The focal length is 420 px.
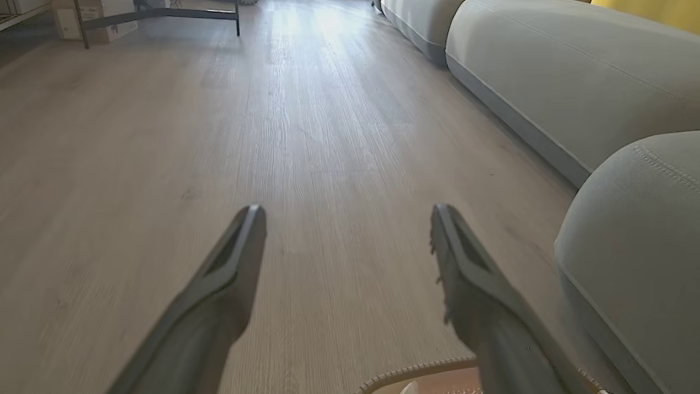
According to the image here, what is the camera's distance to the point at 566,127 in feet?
3.242

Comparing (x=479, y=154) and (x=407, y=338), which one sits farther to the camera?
(x=479, y=154)

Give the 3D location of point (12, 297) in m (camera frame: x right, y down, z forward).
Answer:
(-0.567, 0.169, 0.705)

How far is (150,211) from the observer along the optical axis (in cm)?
91.0

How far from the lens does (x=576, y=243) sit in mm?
628

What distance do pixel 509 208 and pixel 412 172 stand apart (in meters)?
0.255

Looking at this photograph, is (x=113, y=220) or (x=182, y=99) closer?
(x=113, y=220)

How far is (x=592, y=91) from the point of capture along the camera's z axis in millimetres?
900

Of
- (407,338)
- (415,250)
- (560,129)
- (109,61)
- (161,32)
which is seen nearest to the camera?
(407,338)

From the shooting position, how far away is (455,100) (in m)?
1.551

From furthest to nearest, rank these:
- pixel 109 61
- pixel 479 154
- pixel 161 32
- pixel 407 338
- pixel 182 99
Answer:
pixel 161 32 → pixel 109 61 → pixel 182 99 → pixel 479 154 → pixel 407 338

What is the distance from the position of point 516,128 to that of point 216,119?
3.014 ft

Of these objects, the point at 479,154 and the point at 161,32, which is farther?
the point at 161,32

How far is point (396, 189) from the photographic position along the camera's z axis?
101.8 centimetres

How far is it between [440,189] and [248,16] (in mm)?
2058

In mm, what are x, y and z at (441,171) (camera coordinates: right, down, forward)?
(245, -70, 1108)

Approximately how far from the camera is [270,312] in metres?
0.701

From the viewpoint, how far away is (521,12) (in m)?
1.269

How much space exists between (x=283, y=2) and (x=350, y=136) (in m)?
2.206

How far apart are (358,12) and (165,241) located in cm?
250.0

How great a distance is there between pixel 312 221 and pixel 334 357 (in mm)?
332

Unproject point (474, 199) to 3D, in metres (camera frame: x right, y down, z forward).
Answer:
(0.300, 0.007, 1.000)

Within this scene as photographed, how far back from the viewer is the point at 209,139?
1.193m
